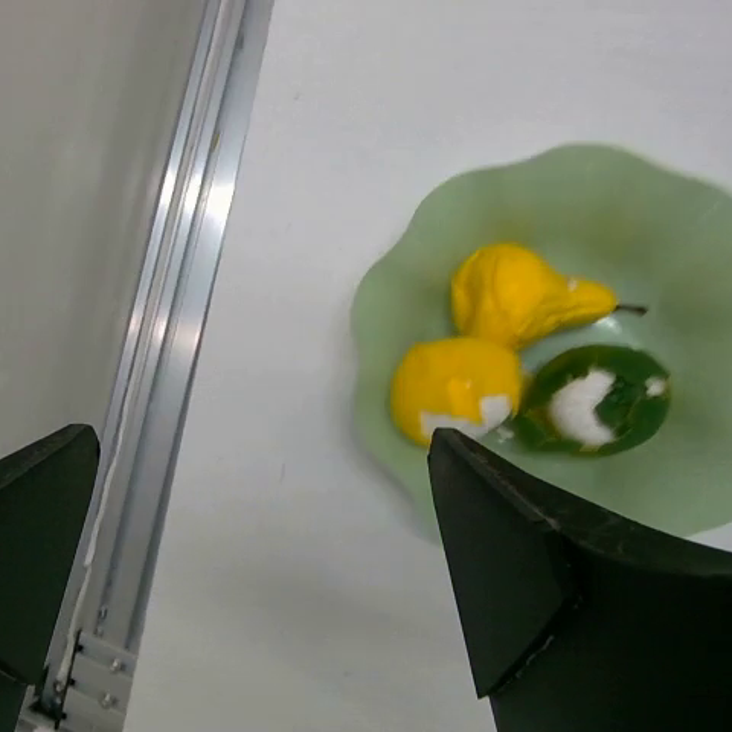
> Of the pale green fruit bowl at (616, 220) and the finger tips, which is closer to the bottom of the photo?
The finger tips.
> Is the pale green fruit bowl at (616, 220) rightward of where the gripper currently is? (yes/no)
Yes.
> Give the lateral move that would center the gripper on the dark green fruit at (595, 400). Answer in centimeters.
Right: 16.9 cm.
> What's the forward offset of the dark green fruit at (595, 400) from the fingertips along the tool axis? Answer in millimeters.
~106 mm.
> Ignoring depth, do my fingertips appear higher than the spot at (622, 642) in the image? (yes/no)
Yes.
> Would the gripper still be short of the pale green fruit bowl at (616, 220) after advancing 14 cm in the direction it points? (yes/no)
Yes.
